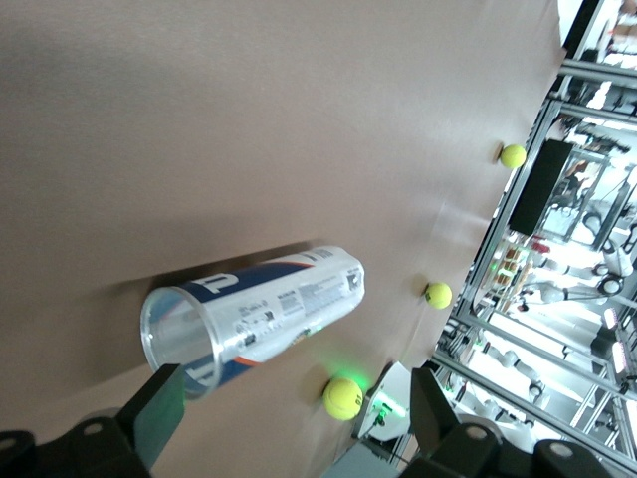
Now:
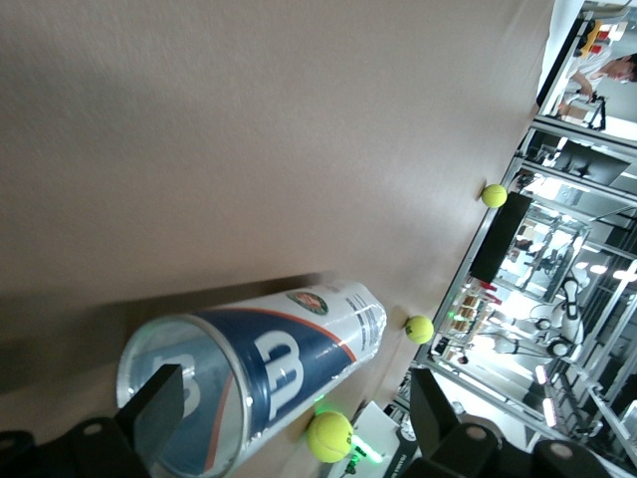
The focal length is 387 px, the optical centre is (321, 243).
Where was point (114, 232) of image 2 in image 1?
[107, 304]
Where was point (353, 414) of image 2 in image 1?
[379, 375]
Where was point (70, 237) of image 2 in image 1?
[78, 315]
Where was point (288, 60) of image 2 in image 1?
[213, 159]
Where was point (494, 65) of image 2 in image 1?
[471, 49]
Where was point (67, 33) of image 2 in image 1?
[51, 218]
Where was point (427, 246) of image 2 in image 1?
[430, 223]
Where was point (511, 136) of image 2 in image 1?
[529, 92]
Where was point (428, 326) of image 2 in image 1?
[445, 291]
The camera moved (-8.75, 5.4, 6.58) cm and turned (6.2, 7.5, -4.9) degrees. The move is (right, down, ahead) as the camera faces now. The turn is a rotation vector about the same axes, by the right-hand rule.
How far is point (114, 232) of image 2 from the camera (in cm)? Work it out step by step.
In image 1: (107, 304)
Lens distortion: small
Without the rotation = (107, 304) rotated by (-6.2, -7.5, 4.9) degrees = (22, 332)
Shift in y = 332 - 232 = 100 px
Pixels from centre = 332 - 243 = 89 px
Depth = (focal length * move down - pixels from centre * move ahead) / shift = (387 * 5.4 - 89 * 6.58) / 100 = (2089.8 - 585.62) / 100 = 1504.18 / 100 = 15.0 cm
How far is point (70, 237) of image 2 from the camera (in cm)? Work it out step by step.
In image 1: (78, 315)
Lens distortion: small
Without the rotation = (78, 315) rotated by (-6.2, -7.5, 4.9) degrees = (-15, 343)
Shift in y = 343 - 237 = 106 px
Pixels from centre = 343 - 243 = 100 px
Depth = (focal length * move down - pixels from centre * move ahead) / shift = (387 * 5.4 - 100 * 6.58) / 106 = (2089.8 - 658) / 106 = 1431.8 / 106 = 13.5 cm
